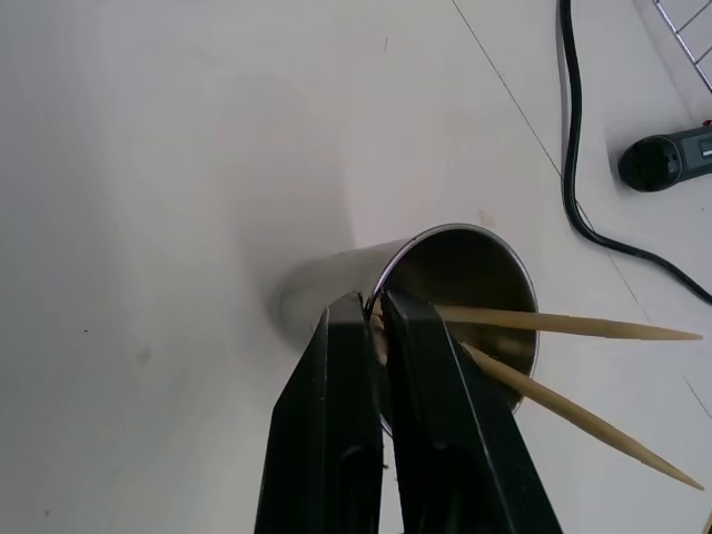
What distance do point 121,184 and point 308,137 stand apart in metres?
0.09

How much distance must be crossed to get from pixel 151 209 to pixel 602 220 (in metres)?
0.28

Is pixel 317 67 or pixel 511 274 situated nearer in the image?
pixel 511 274

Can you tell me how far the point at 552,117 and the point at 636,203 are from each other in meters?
0.10

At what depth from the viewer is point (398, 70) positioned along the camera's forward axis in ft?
0.78

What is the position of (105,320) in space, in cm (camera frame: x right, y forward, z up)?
(-9.3, 16.7, -2.2)

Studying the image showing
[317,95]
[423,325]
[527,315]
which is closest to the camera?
[423,325]

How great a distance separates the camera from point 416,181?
0.769 feet

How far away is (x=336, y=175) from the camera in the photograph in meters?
0.21

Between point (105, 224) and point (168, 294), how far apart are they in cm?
3.6

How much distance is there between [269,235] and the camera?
19.8 cm

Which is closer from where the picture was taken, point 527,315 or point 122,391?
point 527,315

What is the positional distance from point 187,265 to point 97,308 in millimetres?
37

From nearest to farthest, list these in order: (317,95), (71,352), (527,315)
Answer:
(527,315)
(71,352)
(317,95)

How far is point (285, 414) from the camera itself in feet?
0.21

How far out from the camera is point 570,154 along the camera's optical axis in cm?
28.7

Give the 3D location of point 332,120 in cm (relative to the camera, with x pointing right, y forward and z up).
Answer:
(-0.8, 21.7, 7.1)

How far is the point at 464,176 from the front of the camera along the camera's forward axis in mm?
251

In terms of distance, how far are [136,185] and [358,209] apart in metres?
0.10

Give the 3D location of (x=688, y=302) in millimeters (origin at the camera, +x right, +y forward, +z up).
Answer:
(265, 339, -30)

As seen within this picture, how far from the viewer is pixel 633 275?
12.28 inches

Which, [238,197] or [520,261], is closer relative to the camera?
[520,261]

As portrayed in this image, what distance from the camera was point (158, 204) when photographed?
7.08 inches
